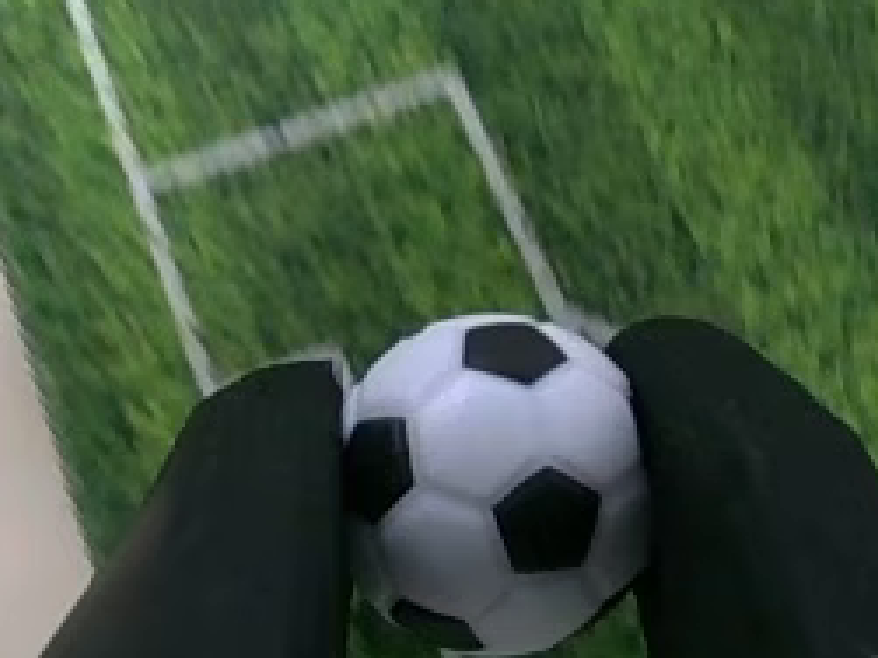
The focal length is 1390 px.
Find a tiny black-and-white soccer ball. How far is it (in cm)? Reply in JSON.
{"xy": [498, 481], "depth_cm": 8.6}
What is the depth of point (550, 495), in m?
0.087
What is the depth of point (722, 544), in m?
0.074
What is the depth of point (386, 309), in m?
0.133
